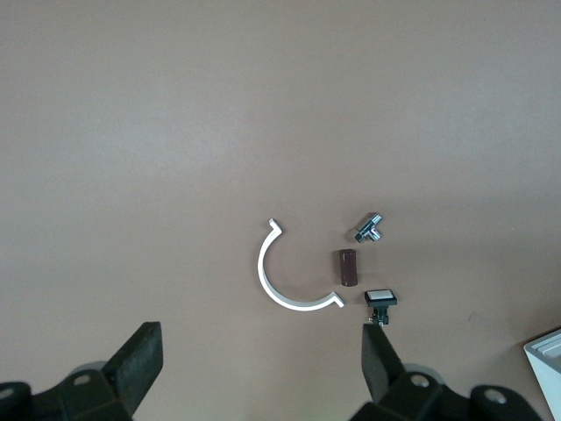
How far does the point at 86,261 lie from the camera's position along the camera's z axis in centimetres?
62.2

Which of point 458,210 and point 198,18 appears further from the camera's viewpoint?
point 458,210

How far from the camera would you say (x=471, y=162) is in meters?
0.591

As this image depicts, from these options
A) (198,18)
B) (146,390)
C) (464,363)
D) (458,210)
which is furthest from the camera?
(464,363)

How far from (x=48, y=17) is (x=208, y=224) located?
43.6 centimetres

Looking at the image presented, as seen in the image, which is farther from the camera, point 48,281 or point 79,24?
point 48,281

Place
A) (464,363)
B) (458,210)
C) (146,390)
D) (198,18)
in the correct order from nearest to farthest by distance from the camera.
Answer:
(146,390) → (198,18) → (458,210) → (464,363)

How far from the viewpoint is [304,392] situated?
65.3 centimetres

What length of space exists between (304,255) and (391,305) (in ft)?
0.574

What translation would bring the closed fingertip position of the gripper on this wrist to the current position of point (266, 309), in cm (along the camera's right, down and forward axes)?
(-2.2, 11.4, 46.7)

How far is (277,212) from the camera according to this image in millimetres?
606

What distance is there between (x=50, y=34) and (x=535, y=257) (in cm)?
93.5

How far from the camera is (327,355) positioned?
2.107ft

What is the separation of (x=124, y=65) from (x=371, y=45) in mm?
419

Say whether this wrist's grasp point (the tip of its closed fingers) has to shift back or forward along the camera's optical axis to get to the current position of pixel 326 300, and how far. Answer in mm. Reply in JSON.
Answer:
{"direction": "forward", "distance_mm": 445}

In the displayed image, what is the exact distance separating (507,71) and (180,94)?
0.558 meters

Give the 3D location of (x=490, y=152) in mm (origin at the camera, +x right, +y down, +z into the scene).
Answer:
(361, -108, 588)

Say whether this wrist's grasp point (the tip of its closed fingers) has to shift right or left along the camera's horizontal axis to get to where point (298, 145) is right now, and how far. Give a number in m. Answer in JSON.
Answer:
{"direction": "right", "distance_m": 0.037}

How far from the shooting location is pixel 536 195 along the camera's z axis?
0.598 meters

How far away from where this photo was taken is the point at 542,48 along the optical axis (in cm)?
56.5

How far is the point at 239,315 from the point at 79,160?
401 millimetres

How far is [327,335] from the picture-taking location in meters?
0.637

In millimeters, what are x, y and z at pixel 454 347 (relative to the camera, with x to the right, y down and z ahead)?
(324, 253, 638)

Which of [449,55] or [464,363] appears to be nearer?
[449,55]

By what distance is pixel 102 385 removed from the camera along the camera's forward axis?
0.333ft

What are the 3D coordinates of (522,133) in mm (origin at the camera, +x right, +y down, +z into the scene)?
(415, -139, 583)

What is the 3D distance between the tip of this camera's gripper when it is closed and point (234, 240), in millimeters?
456
